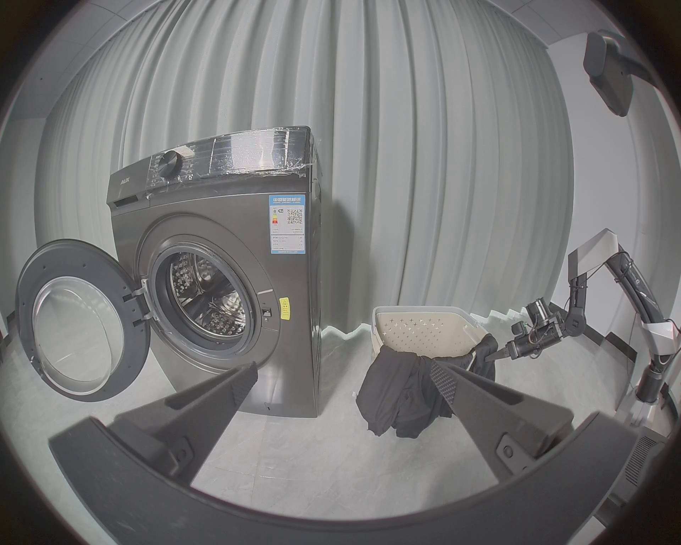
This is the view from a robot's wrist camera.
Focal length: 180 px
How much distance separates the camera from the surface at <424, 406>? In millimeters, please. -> It's about 416 millimeters away.
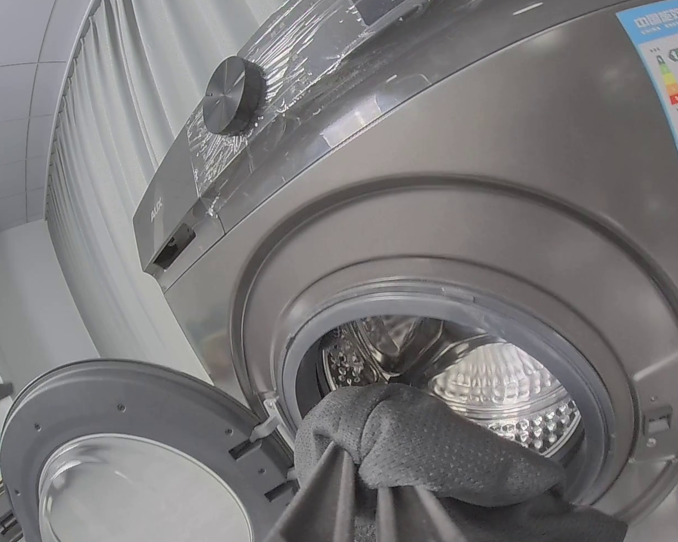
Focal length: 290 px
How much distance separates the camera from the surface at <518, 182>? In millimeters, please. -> It's about 131 millimeters away.
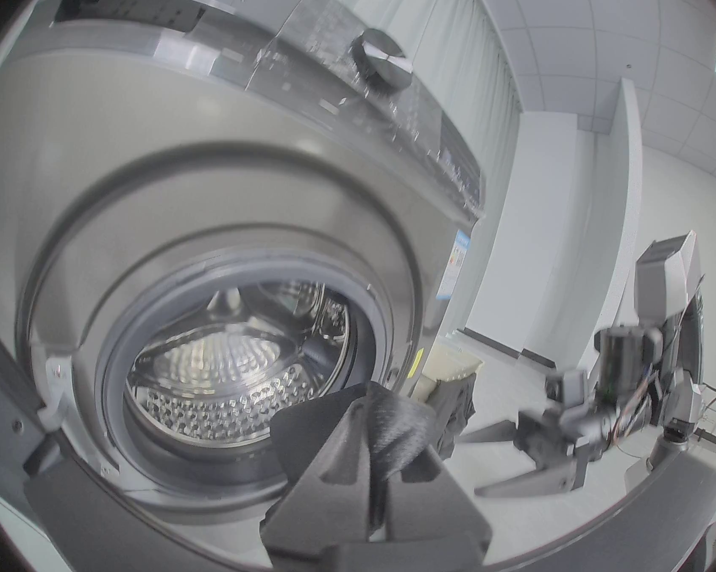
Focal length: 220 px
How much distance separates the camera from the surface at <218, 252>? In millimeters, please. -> It's about 134 millimeters away.
